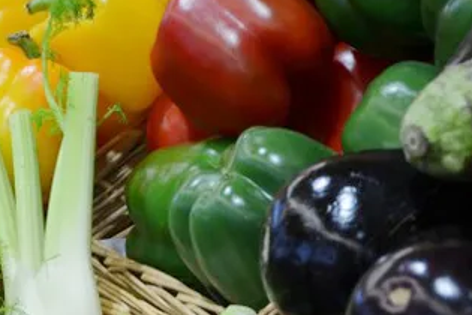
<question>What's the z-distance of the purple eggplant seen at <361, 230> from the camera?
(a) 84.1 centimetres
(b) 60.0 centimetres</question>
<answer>a</answer>
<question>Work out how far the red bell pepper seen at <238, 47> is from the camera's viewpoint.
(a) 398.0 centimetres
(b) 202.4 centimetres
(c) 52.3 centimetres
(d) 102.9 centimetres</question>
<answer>d</answer>
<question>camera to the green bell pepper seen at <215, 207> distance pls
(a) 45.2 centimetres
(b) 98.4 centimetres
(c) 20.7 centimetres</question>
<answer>b</answer>
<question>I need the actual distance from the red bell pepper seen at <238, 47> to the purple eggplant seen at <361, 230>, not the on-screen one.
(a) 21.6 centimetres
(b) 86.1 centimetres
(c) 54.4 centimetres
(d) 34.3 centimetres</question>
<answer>a</answer>
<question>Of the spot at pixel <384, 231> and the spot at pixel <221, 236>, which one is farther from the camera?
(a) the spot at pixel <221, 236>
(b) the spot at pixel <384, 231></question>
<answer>a</answer>
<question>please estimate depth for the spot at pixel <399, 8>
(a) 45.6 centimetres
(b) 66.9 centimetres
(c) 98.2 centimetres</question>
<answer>c</answer>
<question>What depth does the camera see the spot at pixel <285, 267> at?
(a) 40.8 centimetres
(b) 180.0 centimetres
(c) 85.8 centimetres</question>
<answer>c</answer>
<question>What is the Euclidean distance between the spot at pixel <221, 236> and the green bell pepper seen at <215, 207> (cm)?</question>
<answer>1.5 centimetres</answer>
